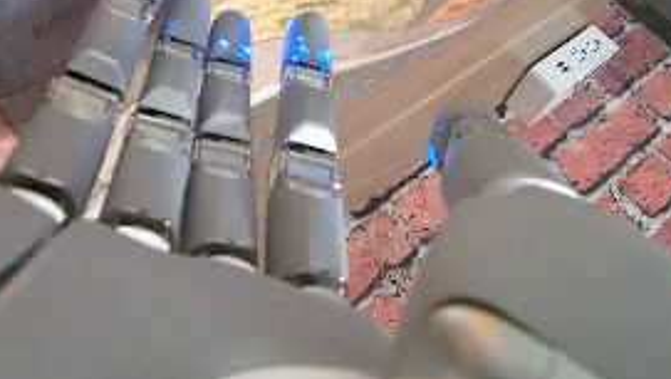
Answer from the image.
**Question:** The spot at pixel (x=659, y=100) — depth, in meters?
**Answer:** About 0.850 m

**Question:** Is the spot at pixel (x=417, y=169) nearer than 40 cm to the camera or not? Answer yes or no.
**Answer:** No

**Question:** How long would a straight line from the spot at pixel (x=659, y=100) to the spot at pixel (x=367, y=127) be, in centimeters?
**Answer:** About 59.9 cm

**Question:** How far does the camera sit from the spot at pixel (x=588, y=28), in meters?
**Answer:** About 0.775 m

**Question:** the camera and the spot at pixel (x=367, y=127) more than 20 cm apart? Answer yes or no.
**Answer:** Yes

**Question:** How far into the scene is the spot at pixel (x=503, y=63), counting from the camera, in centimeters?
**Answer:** About 61.1 cm

